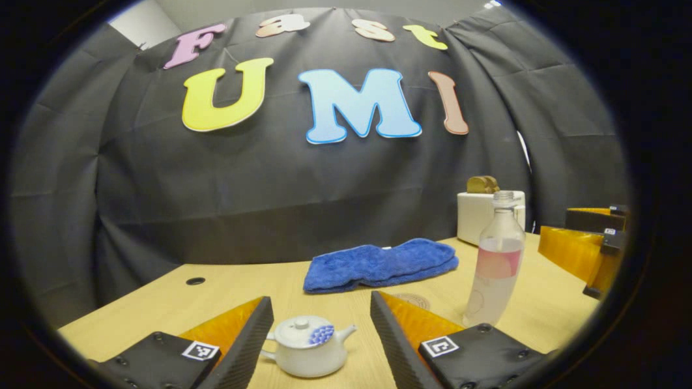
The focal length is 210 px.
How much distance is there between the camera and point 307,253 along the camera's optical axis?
1.968ft

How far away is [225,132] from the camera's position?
1.786 ft

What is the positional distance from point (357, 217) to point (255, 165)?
353mm

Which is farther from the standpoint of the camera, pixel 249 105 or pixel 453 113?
pixel 453 113

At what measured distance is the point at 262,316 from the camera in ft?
0.34

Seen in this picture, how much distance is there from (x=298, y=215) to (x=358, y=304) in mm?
344

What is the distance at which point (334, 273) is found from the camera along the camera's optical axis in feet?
1.37

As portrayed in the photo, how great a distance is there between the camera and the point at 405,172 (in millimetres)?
648

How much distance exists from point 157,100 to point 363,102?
2.609 ft

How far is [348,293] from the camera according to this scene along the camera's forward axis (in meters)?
0.38

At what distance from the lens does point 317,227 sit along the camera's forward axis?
1.973ft

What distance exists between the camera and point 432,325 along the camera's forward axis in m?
0.09

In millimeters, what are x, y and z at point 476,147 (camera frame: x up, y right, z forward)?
(209, 513, 679)

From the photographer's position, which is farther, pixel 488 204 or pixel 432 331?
pixel 488 204

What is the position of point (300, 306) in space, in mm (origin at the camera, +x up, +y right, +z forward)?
(-238, -79, 331)

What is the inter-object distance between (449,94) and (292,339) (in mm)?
943

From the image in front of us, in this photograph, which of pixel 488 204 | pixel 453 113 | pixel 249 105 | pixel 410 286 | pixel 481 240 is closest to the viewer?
pixel 481 240
